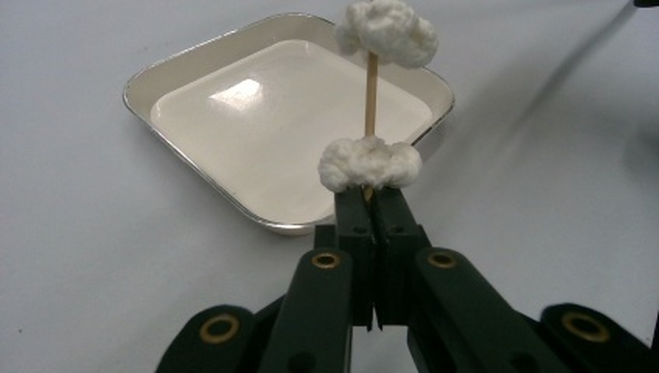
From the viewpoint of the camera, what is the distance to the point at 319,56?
0.249 m

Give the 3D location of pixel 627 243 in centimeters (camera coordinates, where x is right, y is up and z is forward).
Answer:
(14.6, -2.8, 16.5)

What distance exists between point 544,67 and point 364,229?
0.265 m

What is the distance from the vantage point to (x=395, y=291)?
7.7 centimetres

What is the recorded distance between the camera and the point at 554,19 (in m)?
0.320

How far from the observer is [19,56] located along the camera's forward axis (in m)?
0.229

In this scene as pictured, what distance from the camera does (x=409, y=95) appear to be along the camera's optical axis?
0.736ft

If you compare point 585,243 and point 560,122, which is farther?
point 560,122

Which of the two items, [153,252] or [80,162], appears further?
[80,162]

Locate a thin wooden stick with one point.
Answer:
(372,86)

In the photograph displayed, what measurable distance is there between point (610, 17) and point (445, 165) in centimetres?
29.3

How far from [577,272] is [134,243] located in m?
0.200

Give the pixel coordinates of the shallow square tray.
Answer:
(193, 66)

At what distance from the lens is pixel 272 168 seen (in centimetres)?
17.9

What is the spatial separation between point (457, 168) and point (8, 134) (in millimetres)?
249

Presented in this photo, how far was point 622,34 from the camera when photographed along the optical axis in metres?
0.307

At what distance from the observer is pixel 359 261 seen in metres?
0.078

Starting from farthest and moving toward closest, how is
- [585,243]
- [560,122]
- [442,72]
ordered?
[442,72] → [560,122] → [585,243]

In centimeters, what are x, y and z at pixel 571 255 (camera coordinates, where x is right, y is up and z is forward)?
(11.4, -3.3, 15.9)
